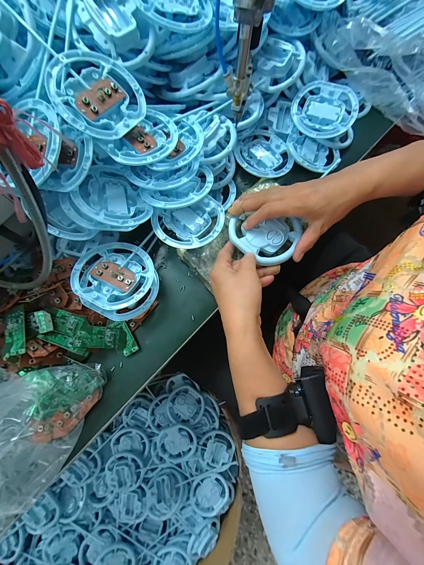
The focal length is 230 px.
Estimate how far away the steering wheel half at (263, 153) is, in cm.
40.7
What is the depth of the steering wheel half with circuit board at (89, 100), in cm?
28.4
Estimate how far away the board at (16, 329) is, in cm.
29.5
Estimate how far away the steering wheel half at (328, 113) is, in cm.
39.5
